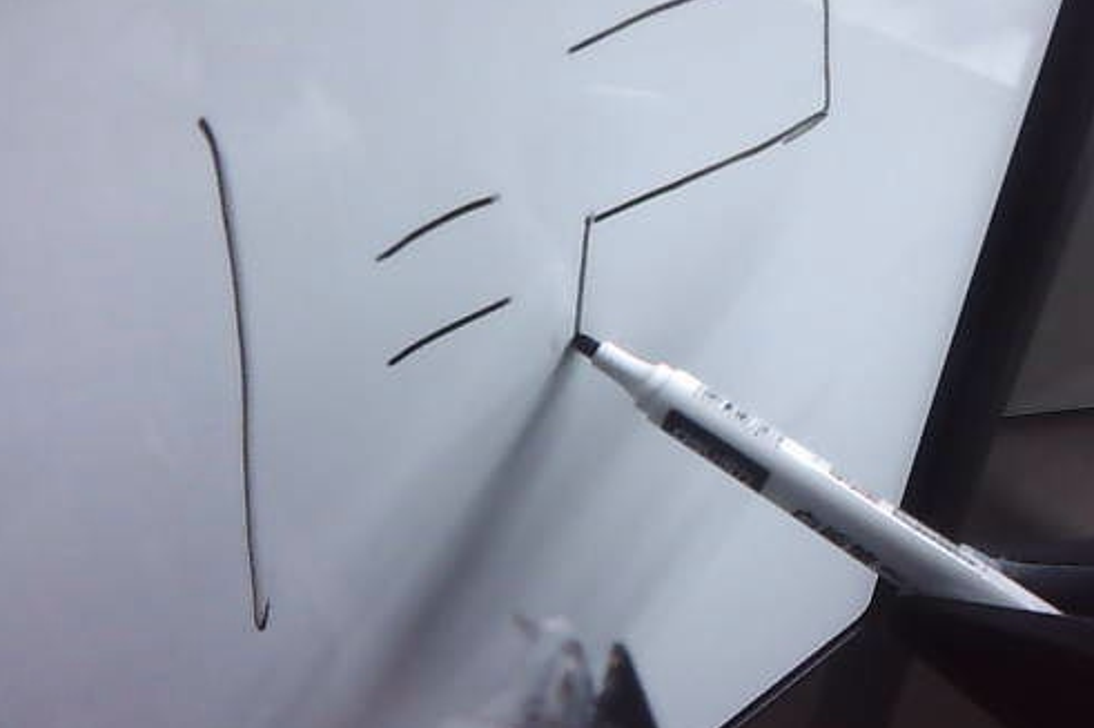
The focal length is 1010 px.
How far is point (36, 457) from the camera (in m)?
0.177
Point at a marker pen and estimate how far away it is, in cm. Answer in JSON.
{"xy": [878, 533], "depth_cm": 23.1}
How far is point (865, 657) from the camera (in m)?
0.575
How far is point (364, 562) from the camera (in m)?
0.247
